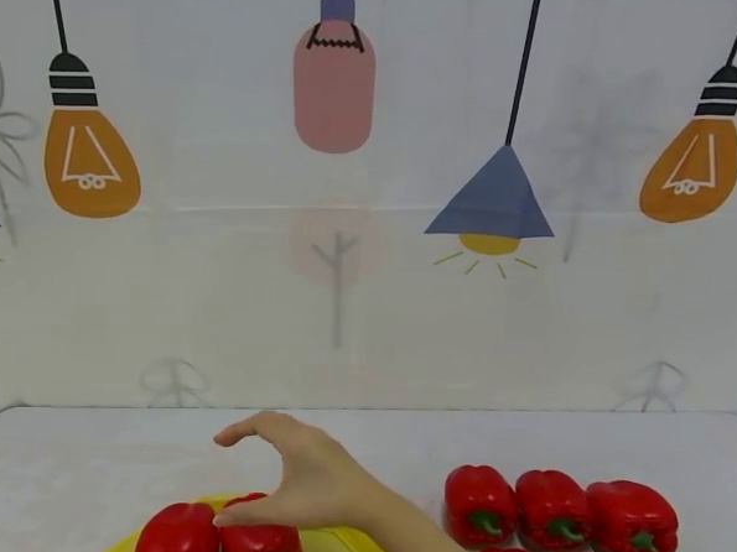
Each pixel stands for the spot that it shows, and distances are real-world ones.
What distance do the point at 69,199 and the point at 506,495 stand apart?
0.560 m

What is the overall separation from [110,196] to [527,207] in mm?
436

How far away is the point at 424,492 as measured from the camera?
63.8 cm

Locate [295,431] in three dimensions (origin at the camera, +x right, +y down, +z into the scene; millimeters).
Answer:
(-57, 135, 430)

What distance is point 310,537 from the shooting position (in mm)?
556

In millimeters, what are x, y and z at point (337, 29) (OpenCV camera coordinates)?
(-29, -244, 527)

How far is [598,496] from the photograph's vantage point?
1.854 feet

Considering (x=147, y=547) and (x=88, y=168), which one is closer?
(x=147, y=547)

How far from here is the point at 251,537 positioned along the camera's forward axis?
0.475 m

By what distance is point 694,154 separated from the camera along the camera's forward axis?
61.8 cm

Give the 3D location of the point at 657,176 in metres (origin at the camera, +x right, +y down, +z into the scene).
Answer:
(0.297, -0.113, 0.621)

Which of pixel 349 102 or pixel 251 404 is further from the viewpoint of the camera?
pixel 251 404

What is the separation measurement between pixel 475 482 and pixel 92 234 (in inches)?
19.76

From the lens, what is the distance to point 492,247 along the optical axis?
0.645 metres

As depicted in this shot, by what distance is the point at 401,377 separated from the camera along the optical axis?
0.737m

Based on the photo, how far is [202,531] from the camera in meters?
0.491

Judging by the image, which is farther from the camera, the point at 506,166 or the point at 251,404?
the point at 251,404

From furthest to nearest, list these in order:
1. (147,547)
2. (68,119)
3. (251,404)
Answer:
(251,404) → (68,119) → (147,547)

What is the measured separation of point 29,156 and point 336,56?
332mm

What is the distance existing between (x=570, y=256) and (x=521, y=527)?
328mm

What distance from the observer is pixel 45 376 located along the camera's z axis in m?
0.689

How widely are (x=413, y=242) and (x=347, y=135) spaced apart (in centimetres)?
14.9

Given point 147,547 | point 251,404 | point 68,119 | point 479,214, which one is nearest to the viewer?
point 147,547
